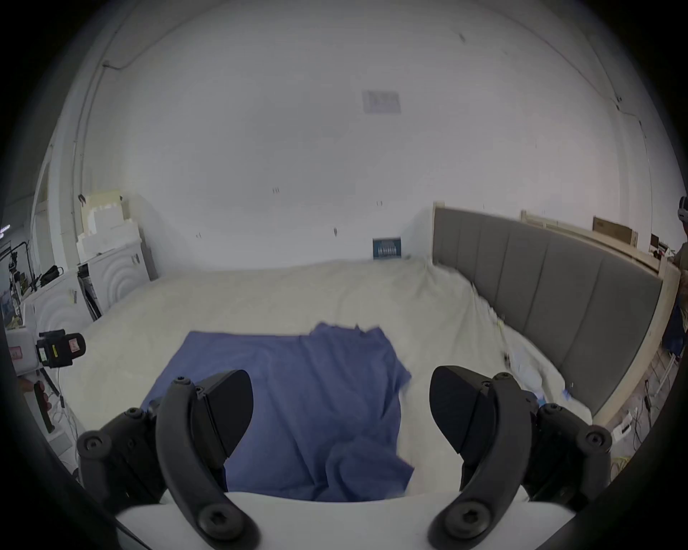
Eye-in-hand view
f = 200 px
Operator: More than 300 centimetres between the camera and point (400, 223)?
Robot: no
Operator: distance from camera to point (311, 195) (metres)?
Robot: 1.130 metres
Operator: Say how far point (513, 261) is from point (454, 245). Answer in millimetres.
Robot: 401 millimetres
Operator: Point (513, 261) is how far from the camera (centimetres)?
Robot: 45.9 centimetres
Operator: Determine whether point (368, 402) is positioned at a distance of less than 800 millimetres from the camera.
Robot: yes
